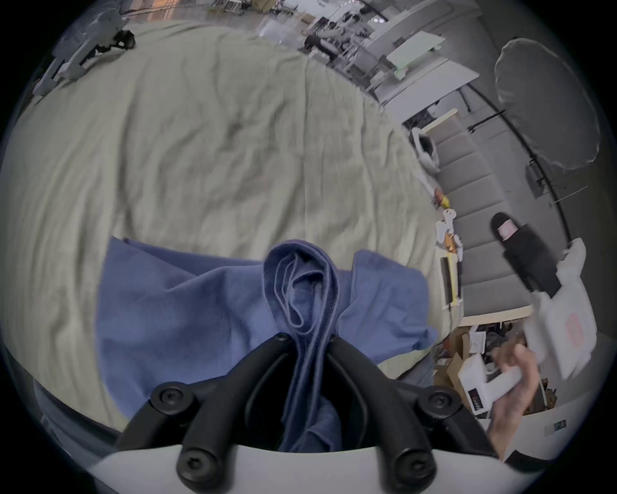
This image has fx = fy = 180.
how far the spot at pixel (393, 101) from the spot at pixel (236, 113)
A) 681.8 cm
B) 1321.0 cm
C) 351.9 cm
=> C)
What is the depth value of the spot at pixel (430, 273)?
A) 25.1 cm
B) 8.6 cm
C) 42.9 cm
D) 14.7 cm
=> C)
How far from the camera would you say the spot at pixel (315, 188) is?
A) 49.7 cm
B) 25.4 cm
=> B)
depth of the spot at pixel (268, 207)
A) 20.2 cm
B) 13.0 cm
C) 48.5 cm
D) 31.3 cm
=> A)
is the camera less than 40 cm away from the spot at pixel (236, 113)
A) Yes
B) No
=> A)
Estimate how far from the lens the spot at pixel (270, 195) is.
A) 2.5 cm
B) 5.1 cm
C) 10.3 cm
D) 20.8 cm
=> D)
